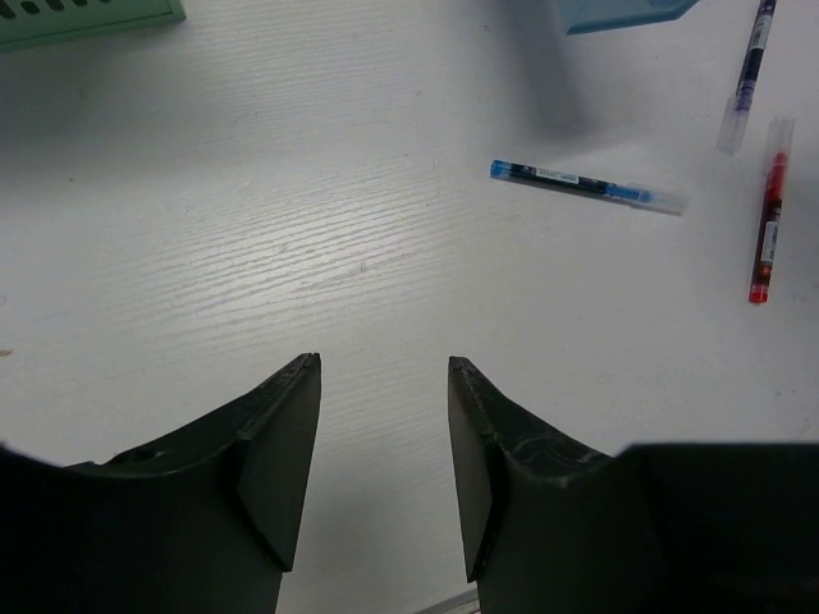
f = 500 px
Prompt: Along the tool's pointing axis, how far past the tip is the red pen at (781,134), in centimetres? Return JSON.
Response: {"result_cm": 25.9}

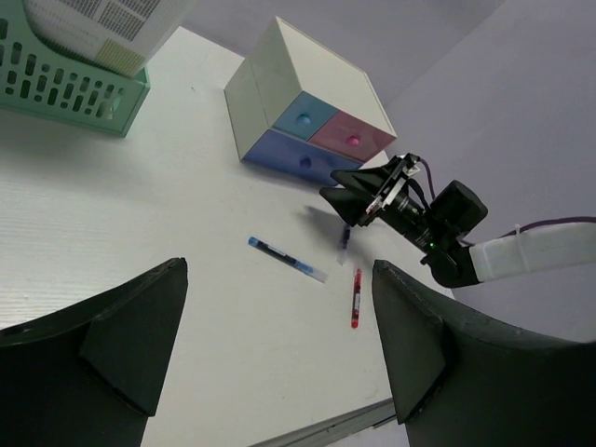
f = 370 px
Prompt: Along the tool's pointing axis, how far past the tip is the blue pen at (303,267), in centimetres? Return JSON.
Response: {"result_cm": 22.2}

